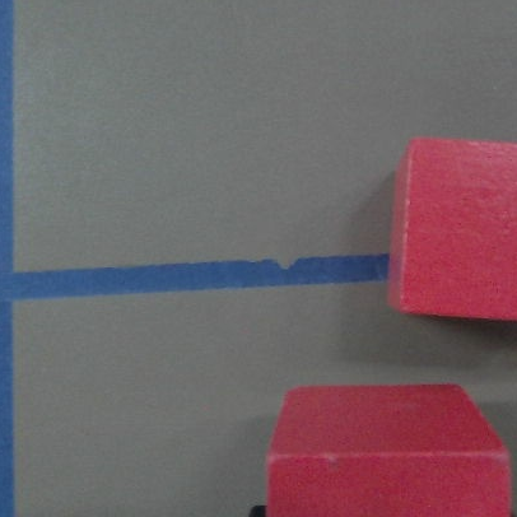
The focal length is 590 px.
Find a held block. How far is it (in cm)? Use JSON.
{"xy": [383, 447], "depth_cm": 13.2}
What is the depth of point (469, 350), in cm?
21.1
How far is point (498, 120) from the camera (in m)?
0.217
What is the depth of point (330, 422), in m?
0.148
